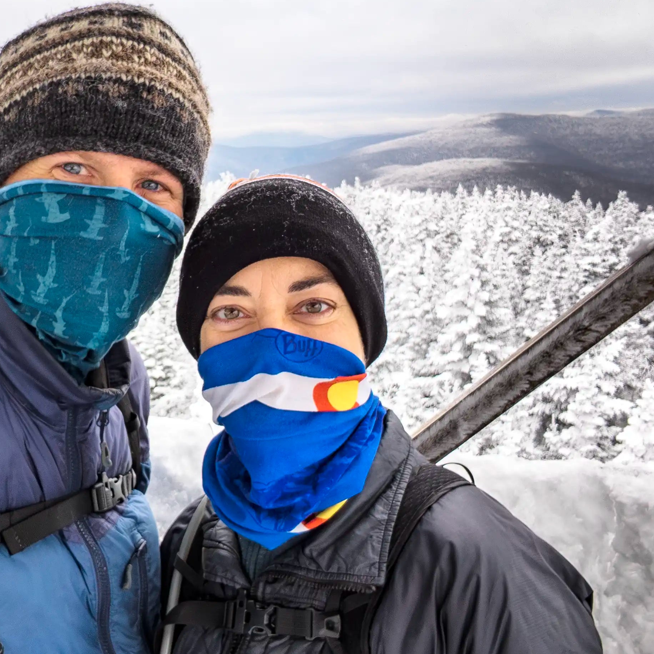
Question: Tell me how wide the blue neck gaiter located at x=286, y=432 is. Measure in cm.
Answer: roughly 20.1 cm

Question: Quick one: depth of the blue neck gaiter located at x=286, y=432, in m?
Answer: roughly 0.681 m

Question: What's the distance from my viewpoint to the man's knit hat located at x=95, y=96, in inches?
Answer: roughly 27.5 in

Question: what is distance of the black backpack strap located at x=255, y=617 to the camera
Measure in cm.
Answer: roughly 63.8 cm

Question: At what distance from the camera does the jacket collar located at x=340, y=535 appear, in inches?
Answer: roughly 25.5 in

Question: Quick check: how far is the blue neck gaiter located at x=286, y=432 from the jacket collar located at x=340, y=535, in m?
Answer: roughly 0.103 m

